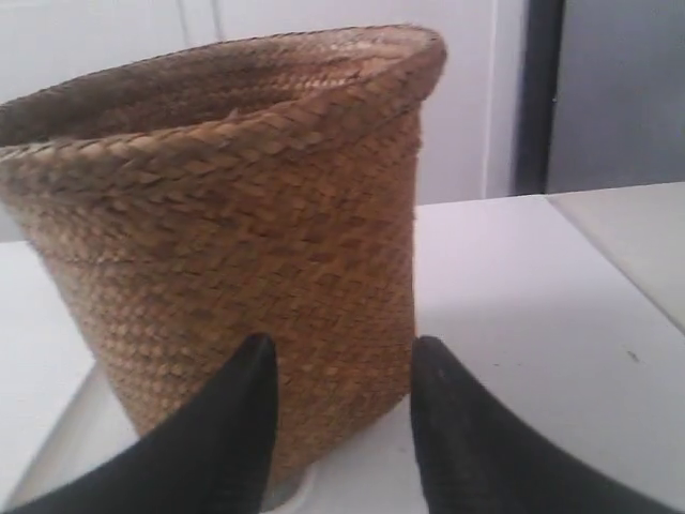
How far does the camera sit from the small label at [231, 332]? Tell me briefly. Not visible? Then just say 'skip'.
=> skip
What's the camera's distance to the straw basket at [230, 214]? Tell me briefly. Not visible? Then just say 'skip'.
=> The straw basket at [230, 214] has a depth from the camera of 21.1 centimetres.
